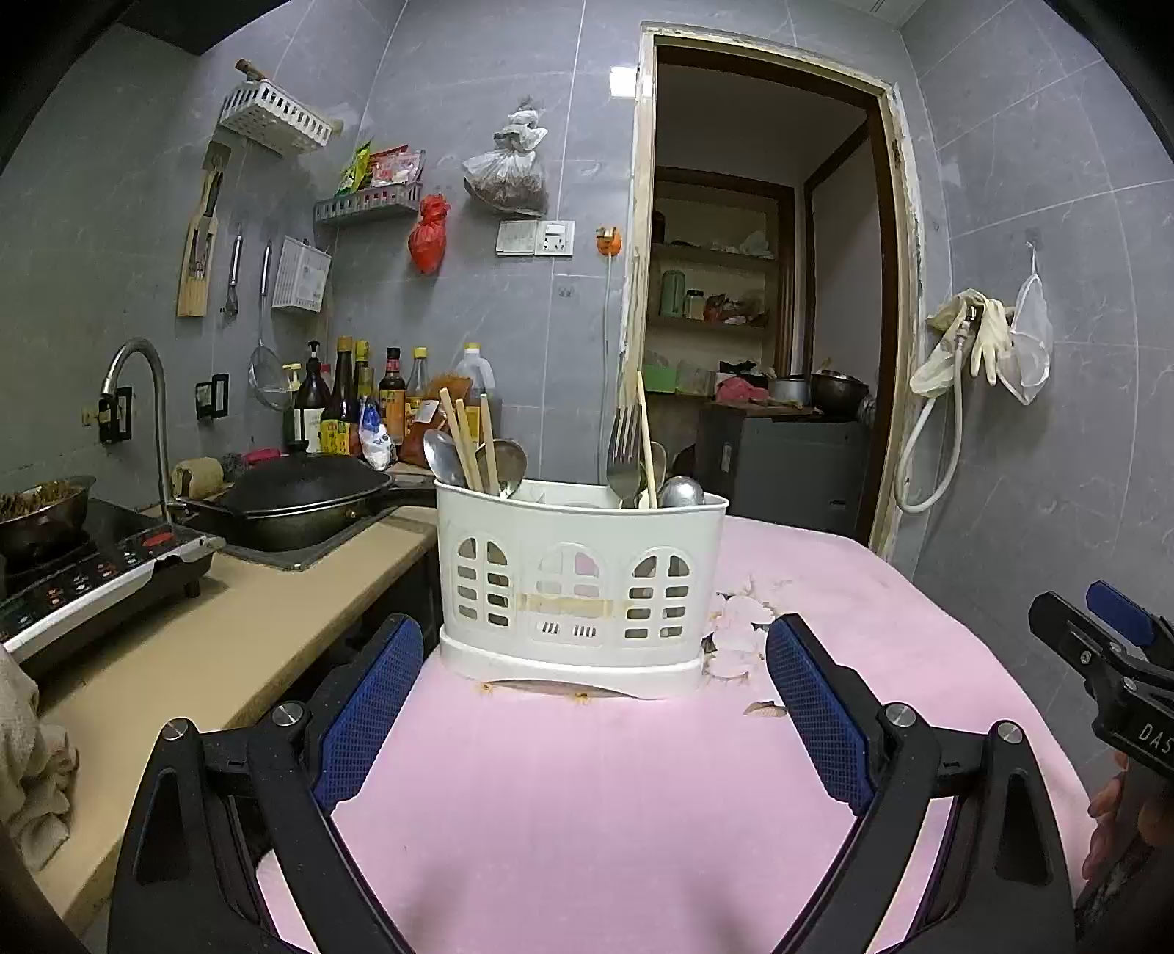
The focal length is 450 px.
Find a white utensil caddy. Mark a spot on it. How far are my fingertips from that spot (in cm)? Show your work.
Where the fingertips would meet: pixel (588, 612), depth: about 13.1 cm
White utensil caddy: pixel (580, 580), depth: about 25.7 cm
Forward = object depth - fingertip depth = 25.7 - 13.1 = 12.6 cm
Right of the fingertips: about -0.5 cm
Down from the fingertips: about 1.5 cm
Total distance = sqrt(forward^2 + right^2 + down^2) = sqrt(12.6^2 + (-0.5)^2 + 1.5^2) = 12.7 cm
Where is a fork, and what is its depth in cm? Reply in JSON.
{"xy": [626, 456], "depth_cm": 30.7}
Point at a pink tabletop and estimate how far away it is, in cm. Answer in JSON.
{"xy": [588, 808], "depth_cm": 18.1}
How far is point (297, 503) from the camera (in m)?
0.49
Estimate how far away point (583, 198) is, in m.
0.85
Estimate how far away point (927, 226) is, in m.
0.77
